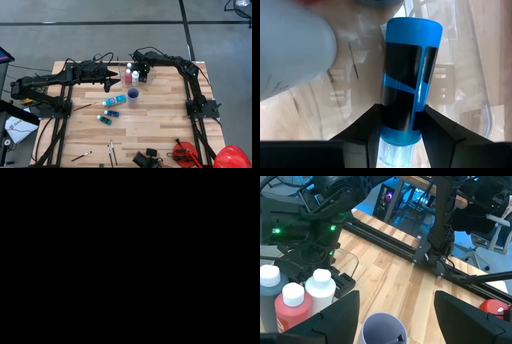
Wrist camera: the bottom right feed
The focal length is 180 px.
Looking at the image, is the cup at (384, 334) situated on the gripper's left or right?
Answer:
Easy: left.
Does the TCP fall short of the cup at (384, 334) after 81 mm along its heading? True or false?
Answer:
true
